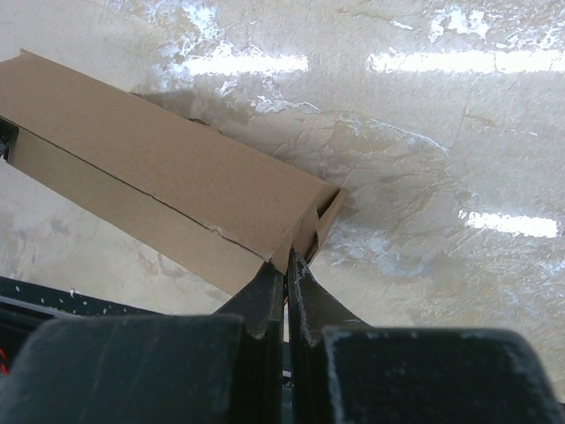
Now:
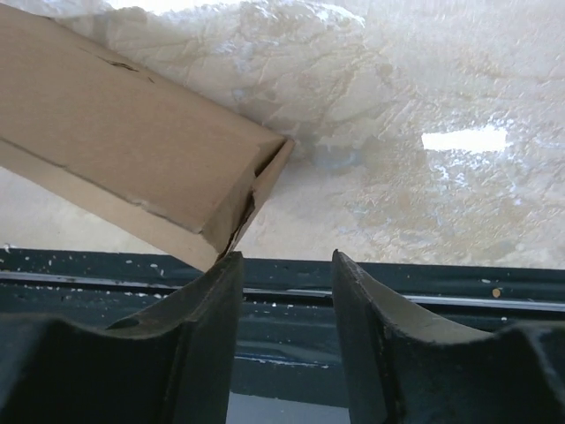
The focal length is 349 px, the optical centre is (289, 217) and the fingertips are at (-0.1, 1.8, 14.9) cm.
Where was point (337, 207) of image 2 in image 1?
[398, 312]
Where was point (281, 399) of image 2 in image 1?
out of view
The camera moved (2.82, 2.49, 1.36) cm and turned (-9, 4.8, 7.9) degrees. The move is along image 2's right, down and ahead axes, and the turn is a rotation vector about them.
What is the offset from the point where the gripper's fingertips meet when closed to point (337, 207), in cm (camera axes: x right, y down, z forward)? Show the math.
In image 1: (398, 312)
Lens distortion: small
Corrected for the turn = (398, 312) rotated by (9, -4.8, -7.9) degrees = (372, 241)
Shift in x = 372 − 337 = 35 px
Pixels from centre = 372 − 289 = 83 px
Depth = (focal length × move right − pixels from centre × move ahead) ÷ shift = (349 × 2.82 − 83 × 1.36) ÷ 35 = (984.18 − 112.88) ÷ 35 = 871.3 ÷ 35 = 24.9 cm
Right of the camera = (x − centre x) × depth ÷ focal length = (337 − 289) × 24.9 ÷ 349 = 3.4 cm
Down from the camera = (y − centre y) × depth ÷ focal length = (207 − 217) × 24.9 ÷ 349 = -0.7 cm
From the fingertips = (right, down, depth) − fingertips = (3.4, -0.7, 24.9) − (-0.1, 1.8, 14.9) = (3.5, -2.5, 10.0) cm
Between the fingers? no
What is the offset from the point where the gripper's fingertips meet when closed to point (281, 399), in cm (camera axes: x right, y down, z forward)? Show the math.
In image 1: out of view, so can't triangulate
Estimated depth ≈ 33.2 cm
Right of the camera ≈ -0.8 cm
Down from the camera ≈ 17.5 cm
From the fingertips = (right, down, depth) − fingertips = (-0.8, 17.5, 33.2) − (-0.1, 1.8, 14.9) = (-0.7, 15.7, 18.3) cm
Between the fingers? no
